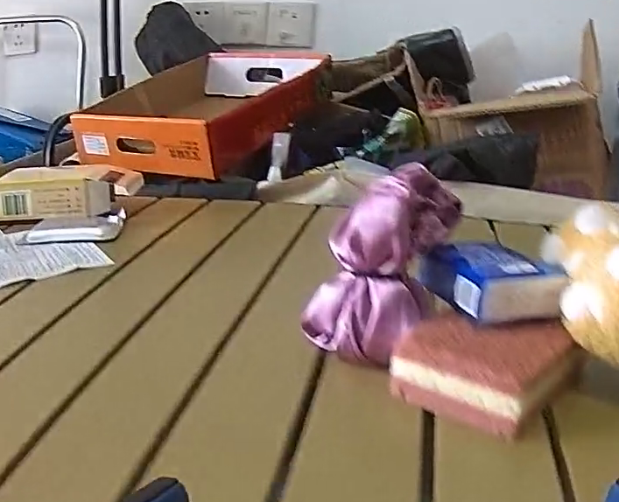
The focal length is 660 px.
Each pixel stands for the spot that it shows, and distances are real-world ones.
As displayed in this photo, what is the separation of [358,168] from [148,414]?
0.502 m

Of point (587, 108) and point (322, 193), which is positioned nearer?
point (322, 193)

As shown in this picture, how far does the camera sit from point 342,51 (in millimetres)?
1199

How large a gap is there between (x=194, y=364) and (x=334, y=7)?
97.7 cm

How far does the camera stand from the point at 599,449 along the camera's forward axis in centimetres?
27.6

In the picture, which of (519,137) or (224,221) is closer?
(224,221)

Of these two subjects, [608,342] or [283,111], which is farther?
[283,111]

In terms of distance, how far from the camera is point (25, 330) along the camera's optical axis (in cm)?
39.5

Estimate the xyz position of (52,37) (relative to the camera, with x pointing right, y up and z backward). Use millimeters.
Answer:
(-558, 463, -1275)

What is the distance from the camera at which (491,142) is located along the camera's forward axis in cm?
70.9

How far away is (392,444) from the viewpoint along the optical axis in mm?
285

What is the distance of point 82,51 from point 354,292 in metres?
1.119

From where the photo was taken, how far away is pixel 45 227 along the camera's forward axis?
58.2cm

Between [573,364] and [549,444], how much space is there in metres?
0.063

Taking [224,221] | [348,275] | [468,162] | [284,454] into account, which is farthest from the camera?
[468,162]

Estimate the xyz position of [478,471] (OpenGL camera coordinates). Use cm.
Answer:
(7.1, -9.4, -26.2)

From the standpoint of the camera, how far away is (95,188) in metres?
0.630

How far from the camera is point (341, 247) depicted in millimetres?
351

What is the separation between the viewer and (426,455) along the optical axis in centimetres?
27.6

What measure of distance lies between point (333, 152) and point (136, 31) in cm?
66.6

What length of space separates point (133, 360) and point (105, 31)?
79.7 centimetres

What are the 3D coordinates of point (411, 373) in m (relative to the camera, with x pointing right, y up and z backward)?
(0.049, -0.059, -0.312)

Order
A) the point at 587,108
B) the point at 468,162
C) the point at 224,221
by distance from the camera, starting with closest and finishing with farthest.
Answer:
the point at 224,221
the point at 468,162
the point at 587,108
